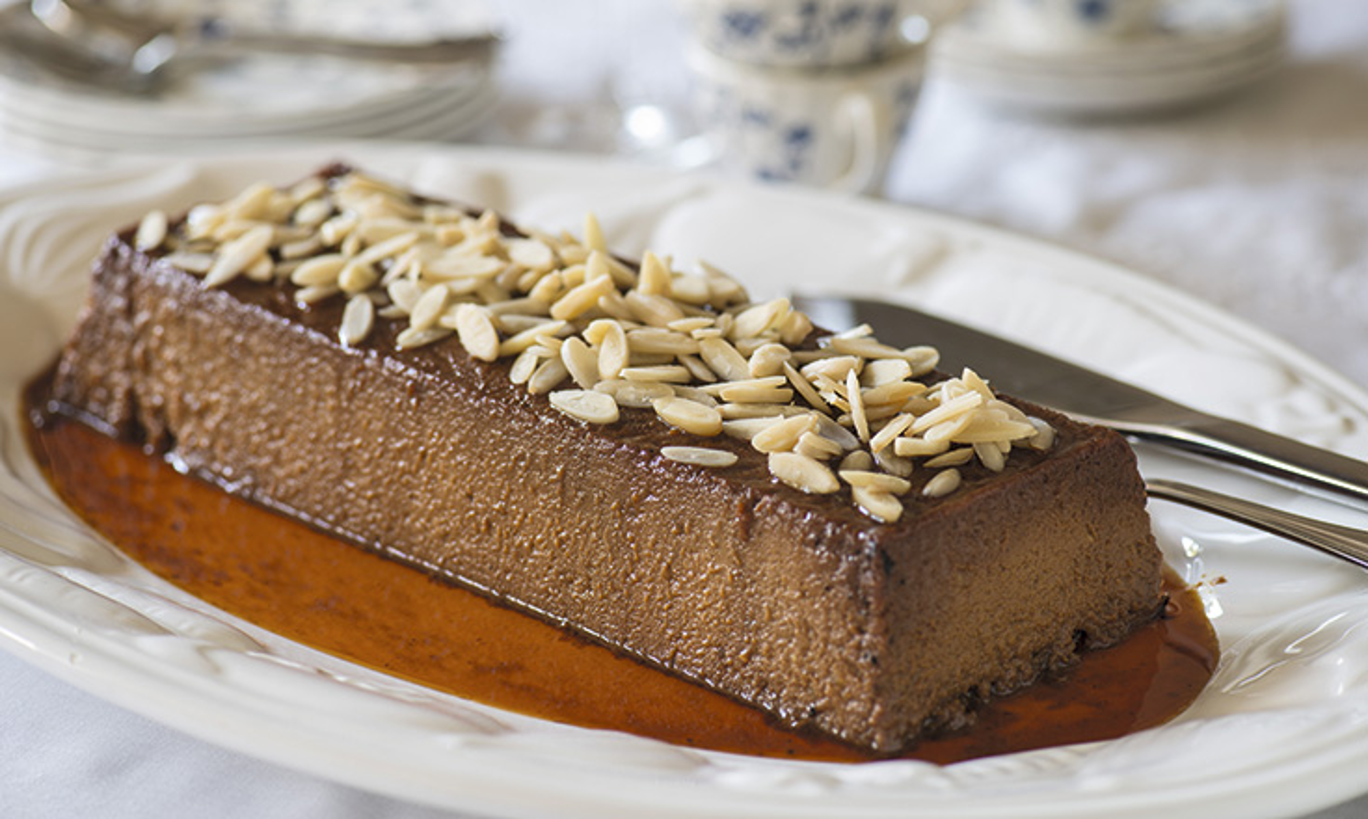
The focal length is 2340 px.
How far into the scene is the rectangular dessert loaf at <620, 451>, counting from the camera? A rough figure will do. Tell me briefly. 43 centimeters.
